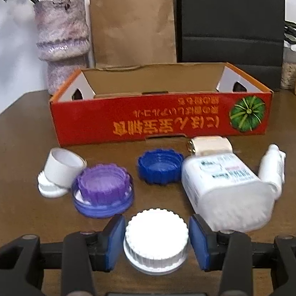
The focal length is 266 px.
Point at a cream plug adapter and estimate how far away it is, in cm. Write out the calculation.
Position in the image: (209, 145)
Endpoints: (191, 146), (231, 144)
Size in pixels = √((231 - 191)² + (146 - 144)²) = 40 px
Real size ≈ 4.5 cm
Distance = focal length × real size / size in pixels = 266 × 4.5 / 40 = 29.9 cm
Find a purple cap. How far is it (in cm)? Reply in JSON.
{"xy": [103, 188], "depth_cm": 25.5}
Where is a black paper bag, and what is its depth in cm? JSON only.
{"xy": [230, 14], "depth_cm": 52.4}
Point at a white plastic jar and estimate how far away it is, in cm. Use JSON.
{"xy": [223, 192], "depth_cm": 21.5}
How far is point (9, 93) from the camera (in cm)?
70.1
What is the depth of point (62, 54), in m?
0.538
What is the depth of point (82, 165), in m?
0.290
